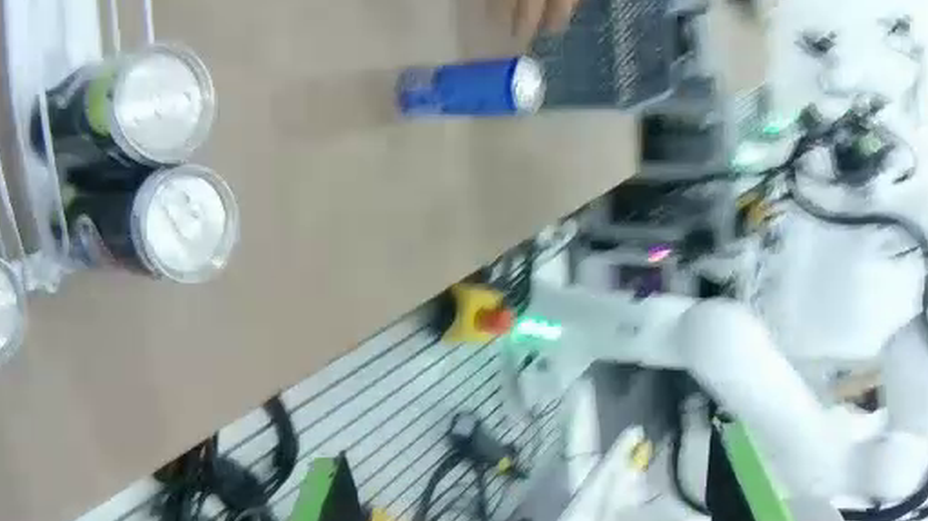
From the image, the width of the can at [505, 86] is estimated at 49 mm.
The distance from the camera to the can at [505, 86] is 569 mm.
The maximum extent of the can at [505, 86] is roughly 141 mm.
